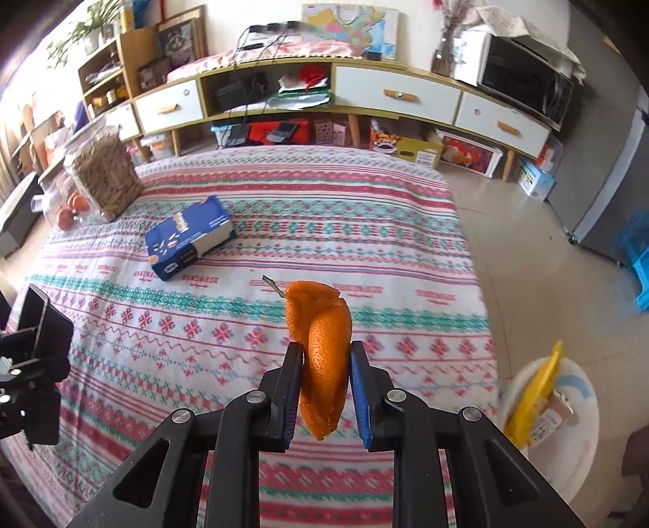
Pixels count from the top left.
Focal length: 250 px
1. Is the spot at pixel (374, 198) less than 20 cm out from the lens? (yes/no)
no
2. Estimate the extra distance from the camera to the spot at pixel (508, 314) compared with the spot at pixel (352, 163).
It's 23.6 cm farther away.
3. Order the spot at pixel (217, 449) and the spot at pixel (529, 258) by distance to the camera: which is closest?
That would be the spot at pixel (217, 449).
